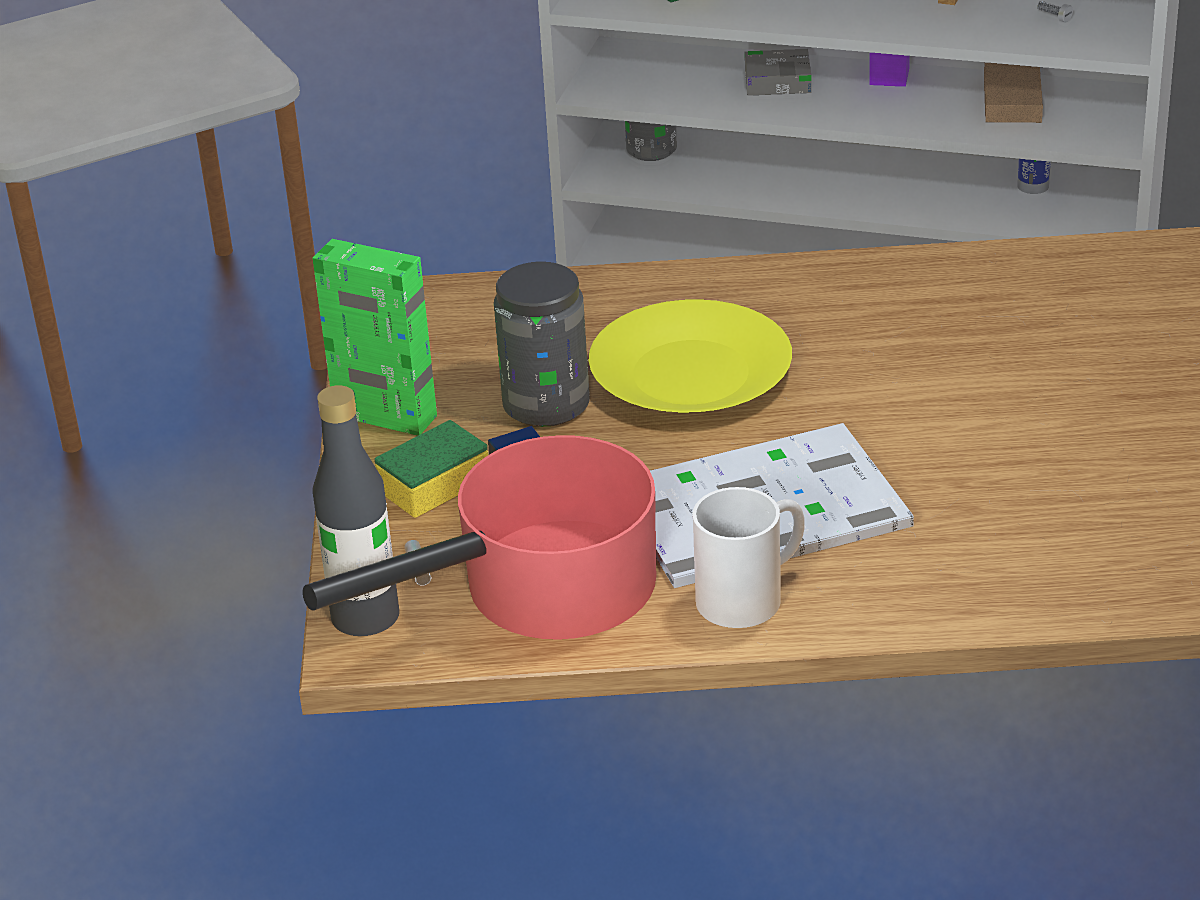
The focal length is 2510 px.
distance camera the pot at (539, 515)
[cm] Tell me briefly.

Maybe 227 centimeters.

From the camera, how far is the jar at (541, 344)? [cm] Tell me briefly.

Looks like 234 centimeters.

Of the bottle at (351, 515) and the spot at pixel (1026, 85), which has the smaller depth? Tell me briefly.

I'd say the bottle at (351, 515).

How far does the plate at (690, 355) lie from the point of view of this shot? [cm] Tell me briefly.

I'd say 248 centimeters.

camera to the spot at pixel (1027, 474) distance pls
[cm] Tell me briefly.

Maybe 230 centimeters.

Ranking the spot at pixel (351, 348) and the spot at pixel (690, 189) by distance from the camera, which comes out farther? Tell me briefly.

That's the spot at pixel (690, 189).

